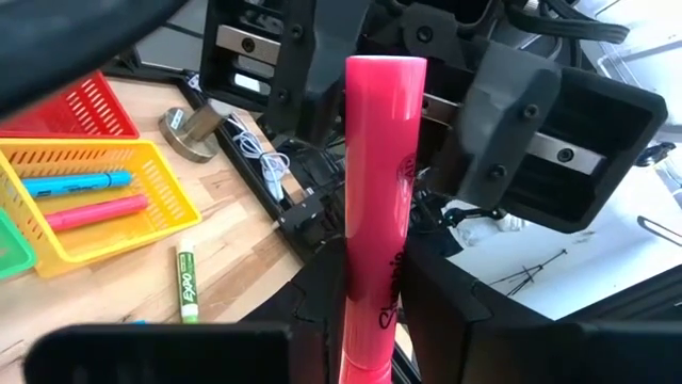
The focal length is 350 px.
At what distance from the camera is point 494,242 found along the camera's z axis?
4.117m

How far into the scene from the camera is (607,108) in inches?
5.12

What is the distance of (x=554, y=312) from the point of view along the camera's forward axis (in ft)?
11.175

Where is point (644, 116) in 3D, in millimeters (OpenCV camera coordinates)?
(112, -29, 126)

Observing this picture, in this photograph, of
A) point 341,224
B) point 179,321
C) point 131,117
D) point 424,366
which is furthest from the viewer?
point 341,224

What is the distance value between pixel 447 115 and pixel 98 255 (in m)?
0.283

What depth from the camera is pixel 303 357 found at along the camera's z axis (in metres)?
0.040

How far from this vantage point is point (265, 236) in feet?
1.898

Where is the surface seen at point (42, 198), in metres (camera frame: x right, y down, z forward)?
(-0.278, 0.003, 0.314)

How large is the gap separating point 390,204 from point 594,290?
4.201 meters

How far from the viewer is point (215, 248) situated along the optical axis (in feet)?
1.534

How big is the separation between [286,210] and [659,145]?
4662 mm

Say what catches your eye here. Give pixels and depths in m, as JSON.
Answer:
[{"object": "pink marker", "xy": [380, 182], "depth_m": 0.085}]

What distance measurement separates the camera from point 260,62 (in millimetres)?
162

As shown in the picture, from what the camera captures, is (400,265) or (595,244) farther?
(595,244)

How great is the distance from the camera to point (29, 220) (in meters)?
0.257

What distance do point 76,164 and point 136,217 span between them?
0.269 feet

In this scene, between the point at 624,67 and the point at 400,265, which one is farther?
the point at 624,67
